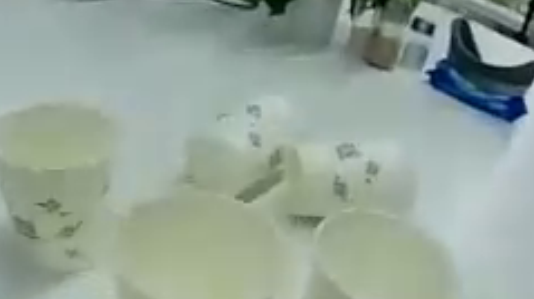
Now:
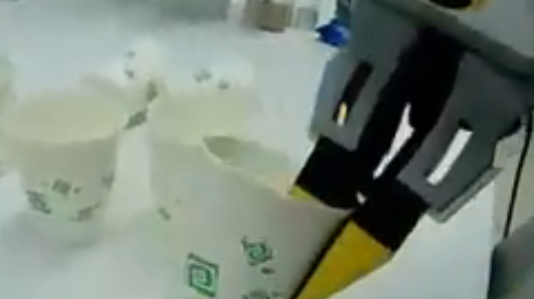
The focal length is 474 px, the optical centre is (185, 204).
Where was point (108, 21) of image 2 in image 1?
[198, 37]
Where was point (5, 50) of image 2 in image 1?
[83, 68]
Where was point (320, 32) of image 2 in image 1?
[431, 76]
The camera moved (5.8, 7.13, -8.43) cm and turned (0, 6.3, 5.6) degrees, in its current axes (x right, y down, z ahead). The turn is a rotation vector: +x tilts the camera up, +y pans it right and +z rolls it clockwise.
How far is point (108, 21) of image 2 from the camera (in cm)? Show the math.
In image 1: (198, 37)
Lens distortion: too large to triangulate
Depth: about 77.6 cm
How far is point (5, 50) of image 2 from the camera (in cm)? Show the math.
In image 1: (83, 68)
Lens distortion: too large to triangulate
Depth: about 61.9 cm
